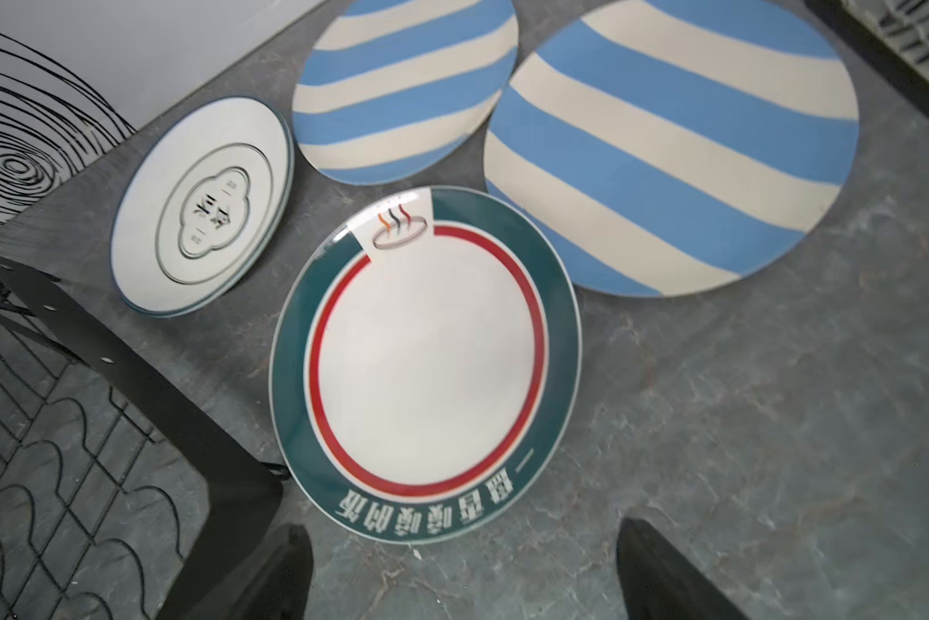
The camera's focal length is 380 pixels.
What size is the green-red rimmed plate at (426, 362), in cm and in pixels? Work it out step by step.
True size ≈ 20.1 cm
Edges: (425, 187), (425, 543)
Size in the image = 543 - 187 = 356 px
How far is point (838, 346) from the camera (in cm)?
18.6
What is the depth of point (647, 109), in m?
0.244
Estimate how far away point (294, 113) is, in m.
0.346
